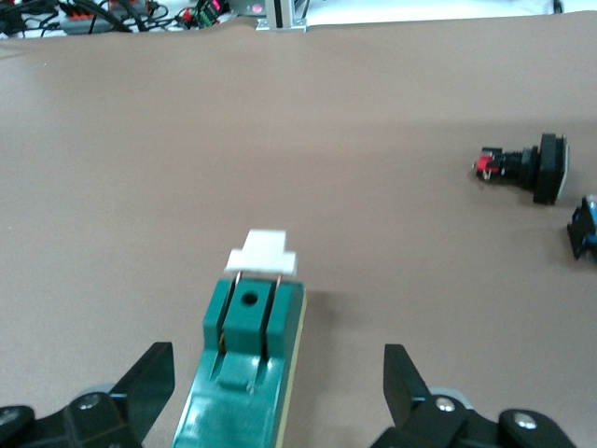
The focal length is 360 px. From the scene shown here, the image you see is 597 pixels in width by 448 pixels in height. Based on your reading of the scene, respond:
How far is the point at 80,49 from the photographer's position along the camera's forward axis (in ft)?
1.918

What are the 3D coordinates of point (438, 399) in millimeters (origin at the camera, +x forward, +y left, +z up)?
(108, -41, -51)

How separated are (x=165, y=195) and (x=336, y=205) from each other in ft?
0.499

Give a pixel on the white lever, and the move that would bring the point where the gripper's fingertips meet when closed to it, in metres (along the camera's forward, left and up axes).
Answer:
(262, 254), offset (0.040, 0.012, 0.047)

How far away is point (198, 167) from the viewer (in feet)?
1.135

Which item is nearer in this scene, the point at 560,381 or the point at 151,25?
the point at 560,381

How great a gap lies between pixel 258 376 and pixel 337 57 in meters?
0.451

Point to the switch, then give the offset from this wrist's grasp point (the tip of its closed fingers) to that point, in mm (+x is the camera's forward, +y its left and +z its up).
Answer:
(246, 373), offset (8, 16, -7)

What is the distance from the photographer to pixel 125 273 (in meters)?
0.264

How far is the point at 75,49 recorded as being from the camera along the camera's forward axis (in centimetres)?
59.0

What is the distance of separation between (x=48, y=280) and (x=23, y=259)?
38 millimetres

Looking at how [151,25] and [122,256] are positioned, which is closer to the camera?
[122,256]

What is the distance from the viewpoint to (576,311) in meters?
0.220

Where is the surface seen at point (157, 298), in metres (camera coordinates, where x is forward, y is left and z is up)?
(0.248, 0.099, -0.048)

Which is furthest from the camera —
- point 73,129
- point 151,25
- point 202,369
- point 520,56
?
point 151,25

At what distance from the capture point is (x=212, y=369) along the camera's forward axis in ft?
0.577

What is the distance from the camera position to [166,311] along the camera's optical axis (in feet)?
0.790

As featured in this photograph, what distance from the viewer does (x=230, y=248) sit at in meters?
0.274

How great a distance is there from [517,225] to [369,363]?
0.160 metres
